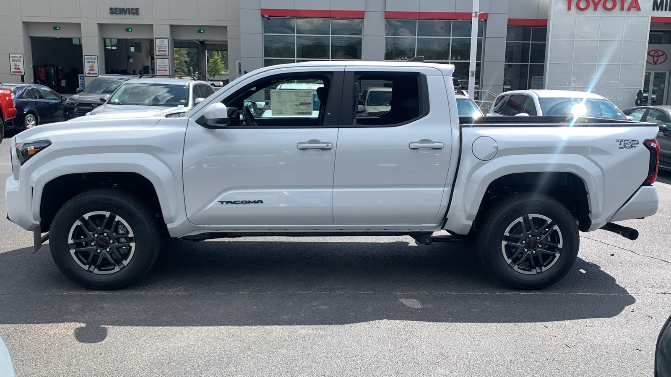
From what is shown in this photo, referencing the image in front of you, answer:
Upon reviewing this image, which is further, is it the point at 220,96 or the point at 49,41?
the point at 49,41

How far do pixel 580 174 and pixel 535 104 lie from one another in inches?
284

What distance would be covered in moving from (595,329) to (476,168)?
61.9 inches

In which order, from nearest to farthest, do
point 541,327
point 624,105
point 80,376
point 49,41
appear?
point 80,376 < point 541,327 < point 624,105 < point 49,41

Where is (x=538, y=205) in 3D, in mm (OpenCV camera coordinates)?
(1769, 144, 4871)

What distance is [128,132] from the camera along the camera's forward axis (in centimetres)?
473

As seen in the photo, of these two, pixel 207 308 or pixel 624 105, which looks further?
pixel 624 105

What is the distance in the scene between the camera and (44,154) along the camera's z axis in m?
4.66

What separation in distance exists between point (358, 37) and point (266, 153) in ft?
78.5

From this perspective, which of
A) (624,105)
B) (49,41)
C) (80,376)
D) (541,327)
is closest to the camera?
(80,376)

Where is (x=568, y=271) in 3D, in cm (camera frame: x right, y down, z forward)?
(207, 74, 499)

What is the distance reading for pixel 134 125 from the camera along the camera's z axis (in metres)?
4.84

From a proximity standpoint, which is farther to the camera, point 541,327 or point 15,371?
point 541,327

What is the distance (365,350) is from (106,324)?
197cm

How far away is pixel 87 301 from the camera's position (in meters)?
4.66

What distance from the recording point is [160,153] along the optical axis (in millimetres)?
4699

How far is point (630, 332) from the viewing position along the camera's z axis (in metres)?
4.23

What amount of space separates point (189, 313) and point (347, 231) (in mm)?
1505

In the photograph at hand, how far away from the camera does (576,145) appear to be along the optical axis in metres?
4.84

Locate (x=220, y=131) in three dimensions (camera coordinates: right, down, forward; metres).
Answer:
(-0.97, -0.48, 4.75)

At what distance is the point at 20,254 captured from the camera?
5828mm

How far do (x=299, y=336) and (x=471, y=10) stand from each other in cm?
2556

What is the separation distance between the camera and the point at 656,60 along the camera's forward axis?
3150 centimetres
